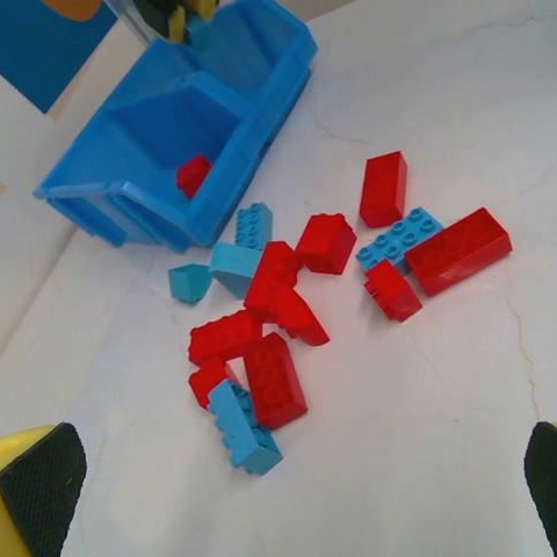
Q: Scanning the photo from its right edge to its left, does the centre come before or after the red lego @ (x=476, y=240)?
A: after
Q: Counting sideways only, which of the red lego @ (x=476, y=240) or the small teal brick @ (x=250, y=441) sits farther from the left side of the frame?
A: the red lego
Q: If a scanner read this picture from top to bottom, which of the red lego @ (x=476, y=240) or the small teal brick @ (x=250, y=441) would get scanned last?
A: the small teal brick
